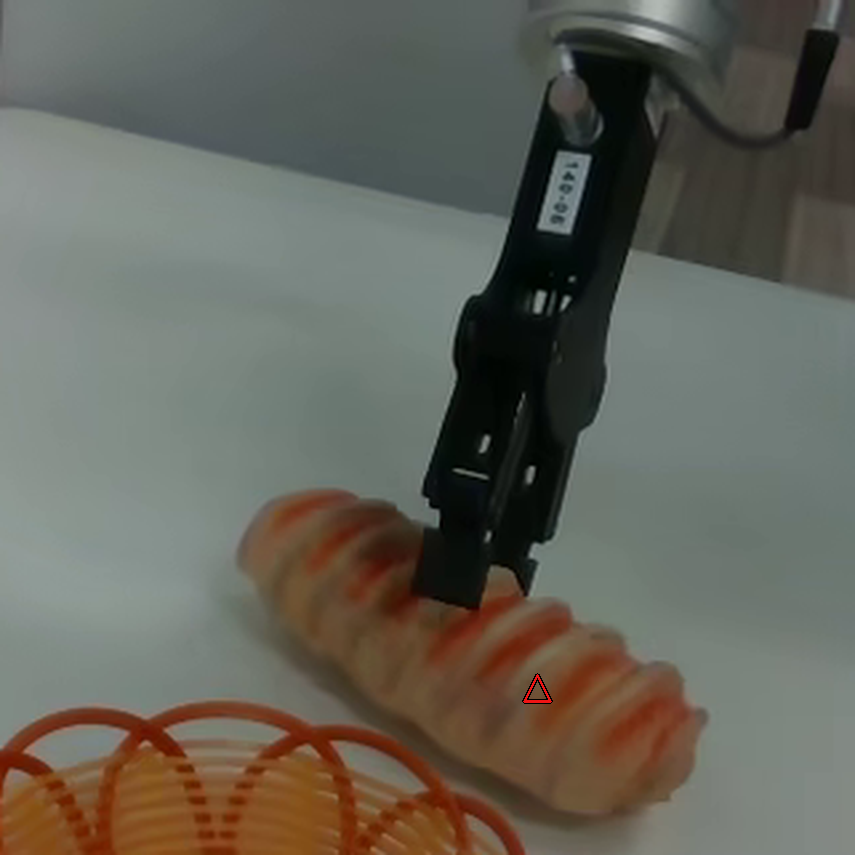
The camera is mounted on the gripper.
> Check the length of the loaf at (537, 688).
0.143 m.
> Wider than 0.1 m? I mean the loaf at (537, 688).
No.
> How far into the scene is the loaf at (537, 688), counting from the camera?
0.422 m.
